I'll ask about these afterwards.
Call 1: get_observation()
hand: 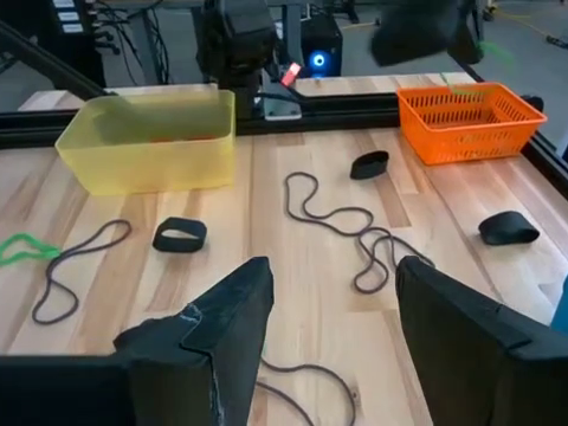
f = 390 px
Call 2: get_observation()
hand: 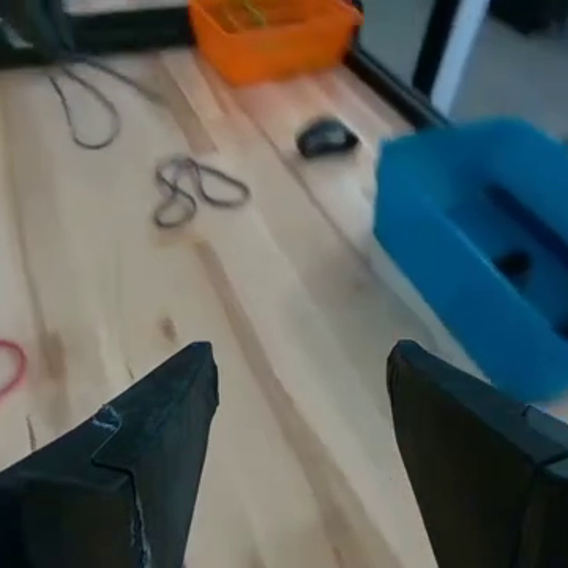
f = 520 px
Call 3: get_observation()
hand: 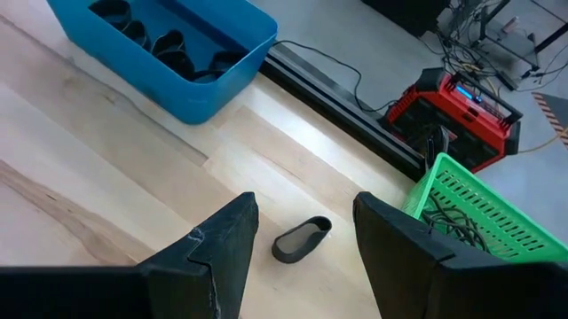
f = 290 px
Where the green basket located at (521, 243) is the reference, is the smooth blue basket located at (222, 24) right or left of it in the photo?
left
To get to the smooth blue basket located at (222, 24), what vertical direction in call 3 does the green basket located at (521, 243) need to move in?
up
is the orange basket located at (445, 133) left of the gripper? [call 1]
no
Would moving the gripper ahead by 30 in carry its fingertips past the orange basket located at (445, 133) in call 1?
yes
